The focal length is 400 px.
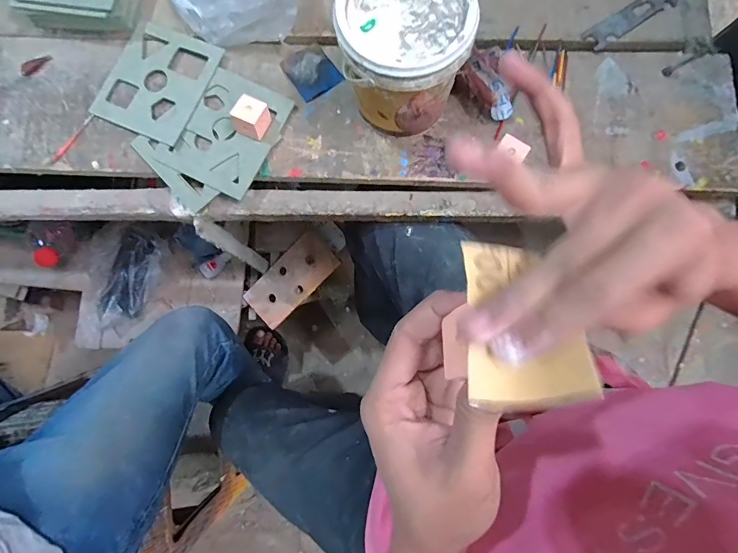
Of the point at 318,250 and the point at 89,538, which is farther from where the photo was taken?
the point at 318,250

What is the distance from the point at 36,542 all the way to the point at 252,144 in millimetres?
493

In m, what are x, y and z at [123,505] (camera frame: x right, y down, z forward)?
(-0.290, 0.271, 0.471)

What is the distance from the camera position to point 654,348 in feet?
3.52

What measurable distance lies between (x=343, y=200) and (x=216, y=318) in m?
0.28

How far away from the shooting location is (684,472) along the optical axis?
0.22m

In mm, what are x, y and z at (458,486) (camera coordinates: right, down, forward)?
(39, 92, 175)

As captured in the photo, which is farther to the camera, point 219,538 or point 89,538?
point 219,538

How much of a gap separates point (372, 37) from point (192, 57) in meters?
0.26

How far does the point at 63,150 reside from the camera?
19.19 inches

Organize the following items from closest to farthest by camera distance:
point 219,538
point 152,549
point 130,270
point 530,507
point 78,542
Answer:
point 530,507, point 78,542, point 152,549, point 130,270, point 219,538

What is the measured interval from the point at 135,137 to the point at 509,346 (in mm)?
506

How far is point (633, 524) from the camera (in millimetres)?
209

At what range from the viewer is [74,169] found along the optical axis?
485 millimetres

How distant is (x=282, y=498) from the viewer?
53.9cm

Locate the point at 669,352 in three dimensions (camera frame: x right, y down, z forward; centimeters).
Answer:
(80.3, 20.5, 106.6)

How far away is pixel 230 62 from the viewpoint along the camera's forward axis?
49.4 centimetres

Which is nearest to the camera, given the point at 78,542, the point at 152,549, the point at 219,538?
the point at 78,542

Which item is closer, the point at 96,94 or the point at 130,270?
the point at 96,94

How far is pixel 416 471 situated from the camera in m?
0.18

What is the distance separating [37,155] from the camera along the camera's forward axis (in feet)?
1.59

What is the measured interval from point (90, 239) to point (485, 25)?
2.649 ft

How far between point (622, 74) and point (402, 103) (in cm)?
28.8
